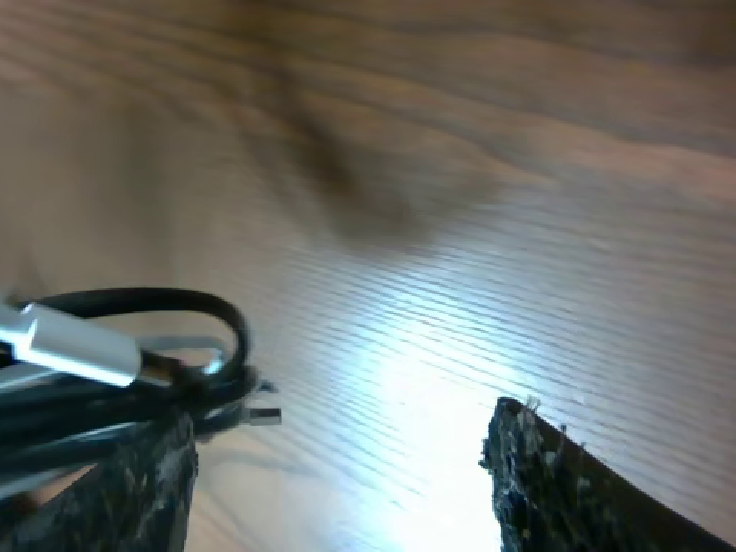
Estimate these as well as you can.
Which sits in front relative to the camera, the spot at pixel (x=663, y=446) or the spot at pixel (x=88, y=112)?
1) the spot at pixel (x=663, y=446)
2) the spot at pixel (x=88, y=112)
1
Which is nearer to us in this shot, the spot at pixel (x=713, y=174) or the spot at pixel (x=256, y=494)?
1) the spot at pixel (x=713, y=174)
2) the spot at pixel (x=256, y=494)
1
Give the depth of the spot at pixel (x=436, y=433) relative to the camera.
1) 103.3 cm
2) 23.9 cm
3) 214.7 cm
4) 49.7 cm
2
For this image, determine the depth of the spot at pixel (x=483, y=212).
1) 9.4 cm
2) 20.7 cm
2
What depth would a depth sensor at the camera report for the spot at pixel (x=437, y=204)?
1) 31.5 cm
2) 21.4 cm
2
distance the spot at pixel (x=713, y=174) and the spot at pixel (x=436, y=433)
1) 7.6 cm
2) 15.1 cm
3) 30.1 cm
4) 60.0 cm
2
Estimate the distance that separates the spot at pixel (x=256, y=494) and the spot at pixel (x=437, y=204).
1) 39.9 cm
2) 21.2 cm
2
